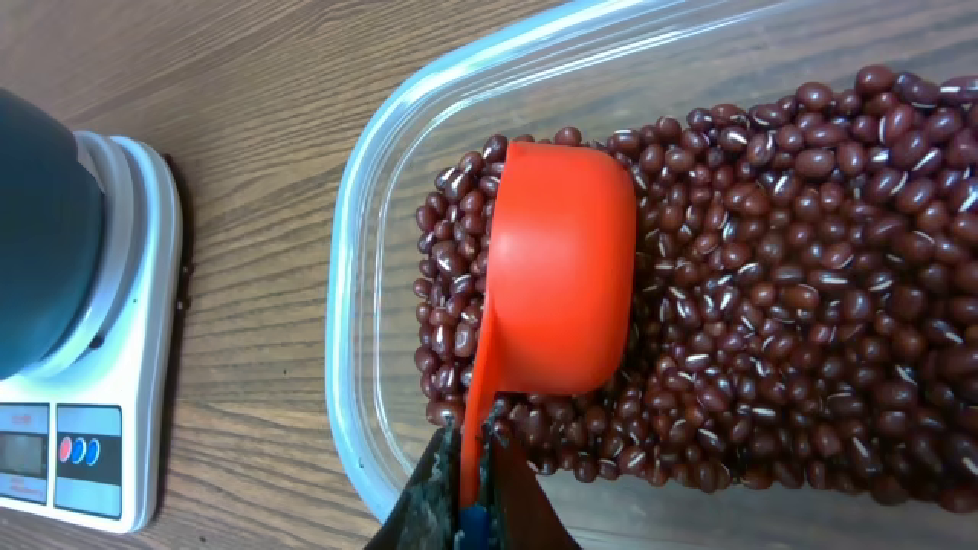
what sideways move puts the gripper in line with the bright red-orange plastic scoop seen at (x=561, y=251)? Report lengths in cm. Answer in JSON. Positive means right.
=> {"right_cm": 1.5}
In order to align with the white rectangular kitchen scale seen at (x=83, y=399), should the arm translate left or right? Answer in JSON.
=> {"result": "left"}
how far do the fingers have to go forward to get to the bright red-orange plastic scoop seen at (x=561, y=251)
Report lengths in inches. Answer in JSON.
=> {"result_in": 0.8}
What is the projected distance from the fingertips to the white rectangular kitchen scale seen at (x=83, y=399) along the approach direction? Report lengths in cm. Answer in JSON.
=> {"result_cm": 13.9}
